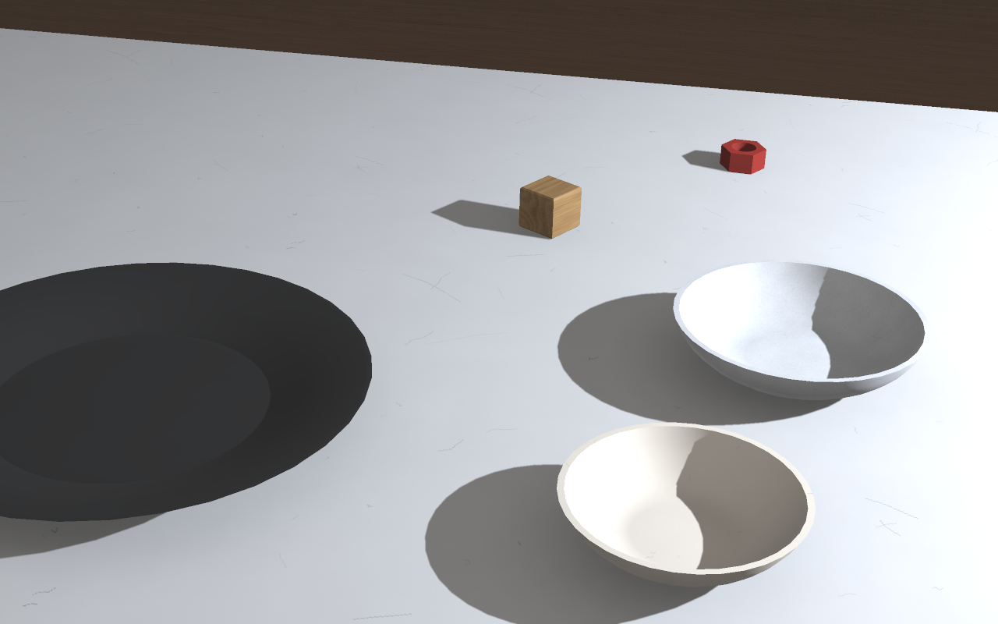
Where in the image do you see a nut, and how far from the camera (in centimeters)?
(742,156), 94.1 centimeters

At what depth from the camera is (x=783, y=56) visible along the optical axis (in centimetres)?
397.1

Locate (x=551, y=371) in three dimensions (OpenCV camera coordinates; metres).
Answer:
(0.026, 0.030, 0.719)

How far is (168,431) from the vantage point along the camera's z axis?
65.7cm

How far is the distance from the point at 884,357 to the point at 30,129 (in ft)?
1.96

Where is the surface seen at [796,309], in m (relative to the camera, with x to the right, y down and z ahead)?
(0.158, -0.001, 0.763)

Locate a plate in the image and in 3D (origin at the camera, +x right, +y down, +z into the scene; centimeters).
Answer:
(165,387), at (-16.0, 3.6, 69.0)

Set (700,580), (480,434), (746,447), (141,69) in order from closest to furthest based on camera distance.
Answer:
1. (700,580)
2. (746,447)
3. (480,434)
4. (141,69)

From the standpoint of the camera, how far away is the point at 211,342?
2.393ft

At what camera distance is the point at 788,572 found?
22.97 inches

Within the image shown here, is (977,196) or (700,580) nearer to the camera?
(700,580)

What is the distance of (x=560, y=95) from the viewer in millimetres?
1070

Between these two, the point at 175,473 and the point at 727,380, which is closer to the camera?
the point at 175,473

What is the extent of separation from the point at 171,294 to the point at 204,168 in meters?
0.20

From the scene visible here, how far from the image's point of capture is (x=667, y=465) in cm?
62.8

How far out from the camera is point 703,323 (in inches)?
29.16

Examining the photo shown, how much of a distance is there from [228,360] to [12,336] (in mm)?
109

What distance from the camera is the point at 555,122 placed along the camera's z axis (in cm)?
102.0

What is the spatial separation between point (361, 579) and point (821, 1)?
4.15 m
